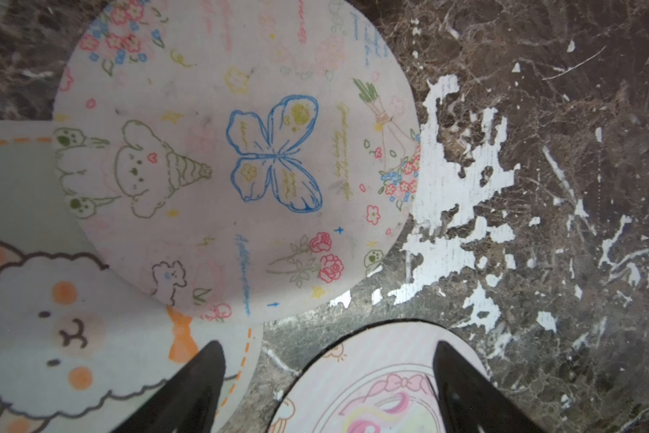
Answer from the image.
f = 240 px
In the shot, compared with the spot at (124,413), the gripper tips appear higher.
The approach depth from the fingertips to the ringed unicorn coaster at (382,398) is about 3.2 centimetres.
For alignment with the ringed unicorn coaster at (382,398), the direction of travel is right.
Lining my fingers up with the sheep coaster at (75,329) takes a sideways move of 12.1 centimetres left.
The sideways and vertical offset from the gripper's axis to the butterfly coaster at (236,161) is 4.8 centimetres left and 5.5 centimetres up.
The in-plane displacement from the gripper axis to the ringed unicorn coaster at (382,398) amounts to 3.6 centimetres right and 9.0 centimetres down.
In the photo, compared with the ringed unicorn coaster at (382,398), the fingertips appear higher.
